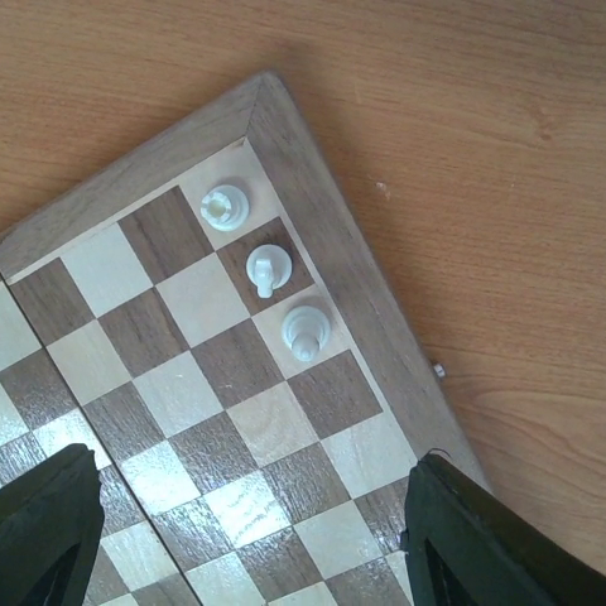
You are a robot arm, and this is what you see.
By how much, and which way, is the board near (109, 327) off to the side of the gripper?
It's 6.5 cm left.
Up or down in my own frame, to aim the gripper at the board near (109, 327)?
Move the gripper down.
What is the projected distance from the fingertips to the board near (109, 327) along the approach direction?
Around 11.5 cm forward.
